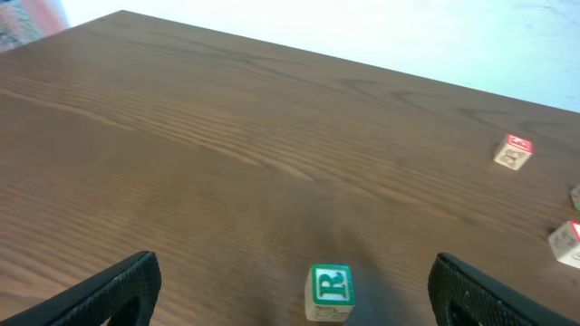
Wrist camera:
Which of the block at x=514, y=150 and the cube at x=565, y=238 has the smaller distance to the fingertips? the cube
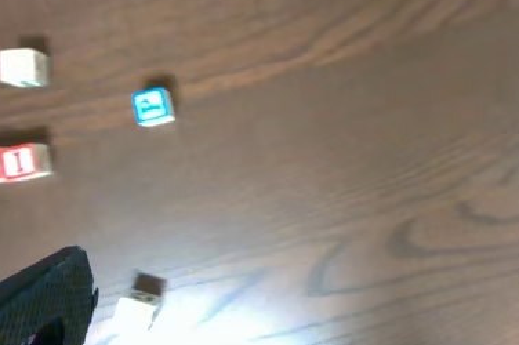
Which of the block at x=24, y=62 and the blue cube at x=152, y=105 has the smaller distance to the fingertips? the blue cube
